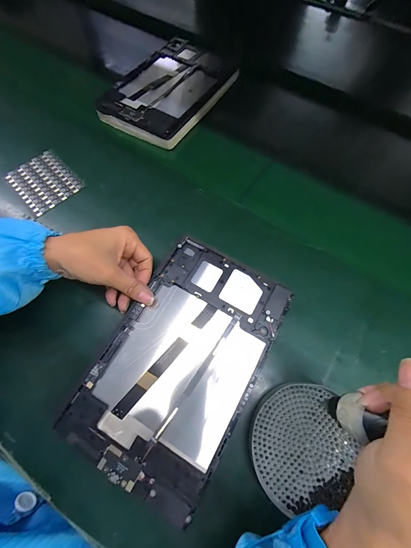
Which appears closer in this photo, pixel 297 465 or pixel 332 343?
pixel 297 465

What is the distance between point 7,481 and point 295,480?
0.281 m

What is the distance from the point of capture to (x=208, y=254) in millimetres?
290

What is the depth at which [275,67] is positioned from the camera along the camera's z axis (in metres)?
0.817

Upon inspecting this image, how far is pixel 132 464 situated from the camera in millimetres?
216

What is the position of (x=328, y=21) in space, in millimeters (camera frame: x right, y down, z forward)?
(299, -615, 579)

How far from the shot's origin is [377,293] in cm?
29.3

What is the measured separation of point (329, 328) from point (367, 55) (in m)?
0.848

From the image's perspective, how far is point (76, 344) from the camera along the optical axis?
0.279 metres

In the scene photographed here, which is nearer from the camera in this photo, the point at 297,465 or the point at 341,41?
the point at 297,465

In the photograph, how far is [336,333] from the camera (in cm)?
28.1

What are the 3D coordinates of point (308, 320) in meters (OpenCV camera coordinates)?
(0.124, 0.056, 0.289)

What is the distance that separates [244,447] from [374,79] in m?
1.031

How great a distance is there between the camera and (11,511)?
224 millimetres

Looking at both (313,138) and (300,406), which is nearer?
(300,406)

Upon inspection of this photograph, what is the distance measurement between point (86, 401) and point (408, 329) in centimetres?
35.5

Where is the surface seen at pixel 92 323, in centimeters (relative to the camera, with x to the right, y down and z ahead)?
(-13.5, 6.0, 28.6)

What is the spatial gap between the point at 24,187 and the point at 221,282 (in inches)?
12.70

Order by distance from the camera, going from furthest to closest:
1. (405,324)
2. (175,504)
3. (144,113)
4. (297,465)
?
(144,113) > (405,324) > (297,465) > (175,504)

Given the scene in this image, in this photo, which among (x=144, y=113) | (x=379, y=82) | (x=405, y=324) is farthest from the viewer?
(x=379, y=82)

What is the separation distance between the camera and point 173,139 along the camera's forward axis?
14.85 inches

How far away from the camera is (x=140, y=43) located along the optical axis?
592 millimetres

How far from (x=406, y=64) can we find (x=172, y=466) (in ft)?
3.553
